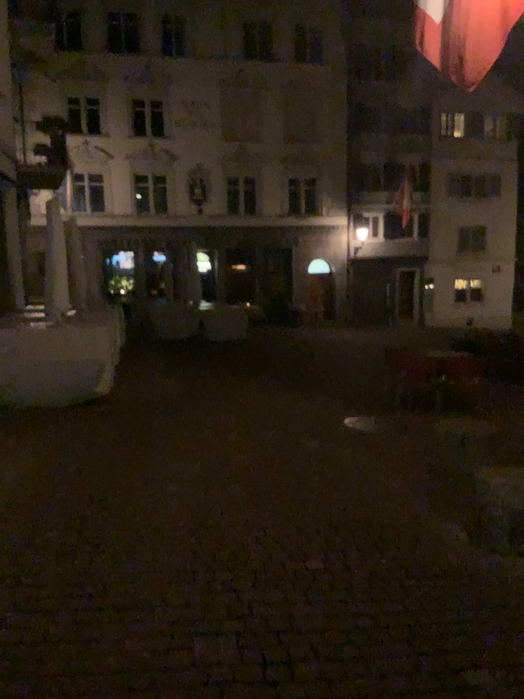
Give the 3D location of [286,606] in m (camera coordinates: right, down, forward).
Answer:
(0.12, 1.22, 2.71)

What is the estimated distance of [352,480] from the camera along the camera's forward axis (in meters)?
4.53

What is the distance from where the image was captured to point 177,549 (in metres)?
3.25

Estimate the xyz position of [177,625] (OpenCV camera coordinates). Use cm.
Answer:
(-36, 122, 253)

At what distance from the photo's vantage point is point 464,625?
8.54 ft

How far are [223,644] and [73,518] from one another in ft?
5.12

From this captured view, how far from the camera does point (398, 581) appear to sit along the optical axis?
298 centimetres

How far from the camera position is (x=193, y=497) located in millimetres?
4051

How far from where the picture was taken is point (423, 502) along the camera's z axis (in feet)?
13.5

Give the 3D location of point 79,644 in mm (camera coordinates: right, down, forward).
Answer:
(-743, 1236, 2395)

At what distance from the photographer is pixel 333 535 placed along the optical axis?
3523 mm

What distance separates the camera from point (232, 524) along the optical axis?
362 centimetres

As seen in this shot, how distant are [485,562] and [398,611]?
75 cm

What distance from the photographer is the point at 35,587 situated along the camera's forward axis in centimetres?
281
